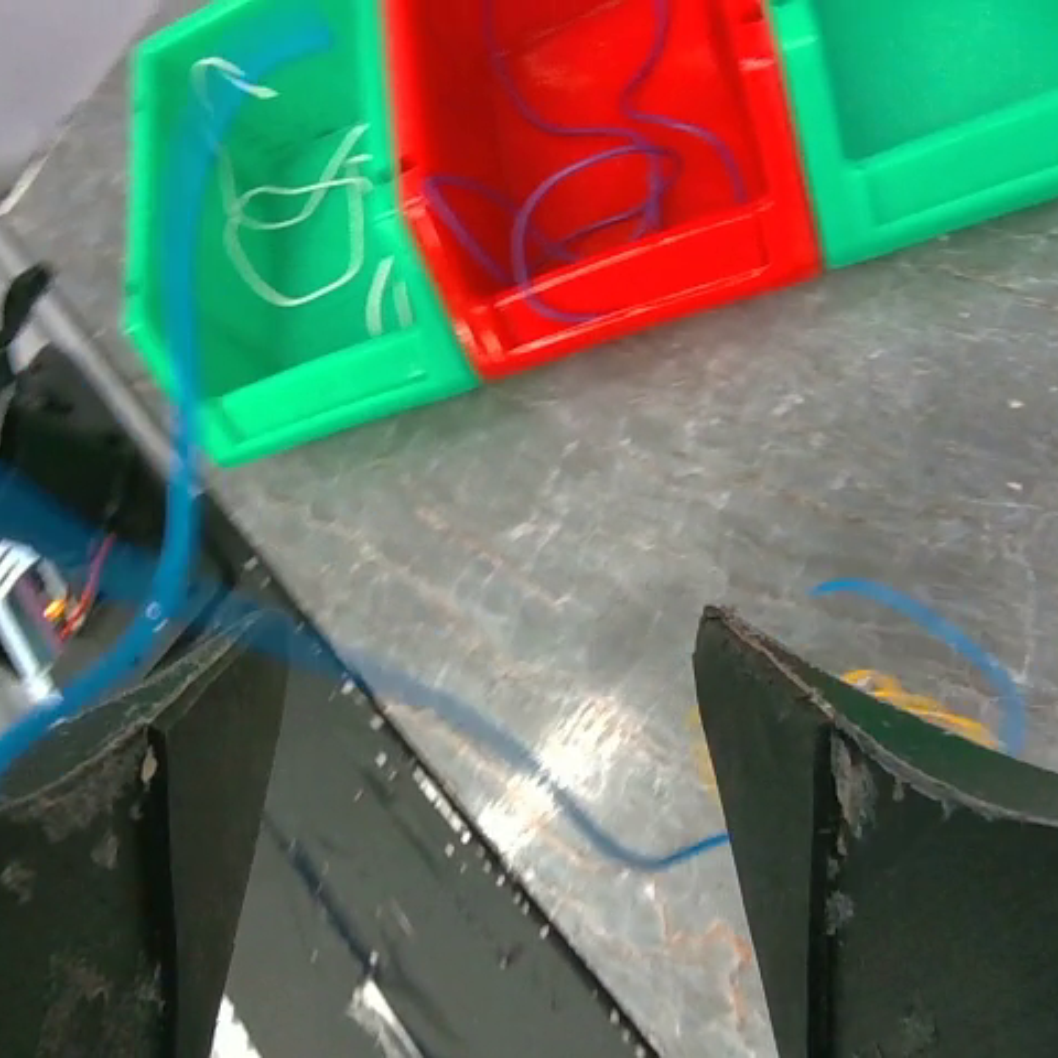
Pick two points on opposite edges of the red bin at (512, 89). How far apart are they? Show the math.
True span ≈ 11.7 cm
Edge pixels: (405, 197), (788, 113)
Apparent span = √((788 - 405)² + (197 - 113)²) = 392 px
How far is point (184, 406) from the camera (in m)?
0.33
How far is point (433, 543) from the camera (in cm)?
33.3
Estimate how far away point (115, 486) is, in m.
0.39
